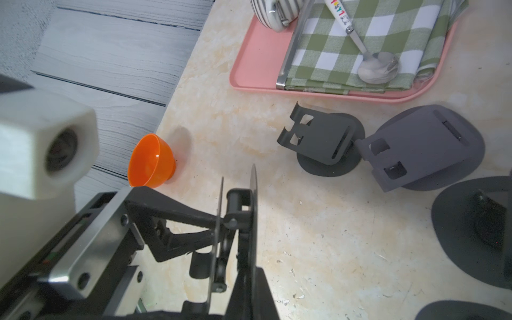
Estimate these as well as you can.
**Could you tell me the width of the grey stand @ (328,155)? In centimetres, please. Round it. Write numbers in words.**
Ten centimetres.

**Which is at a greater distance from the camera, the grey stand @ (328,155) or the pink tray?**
The pink tray.

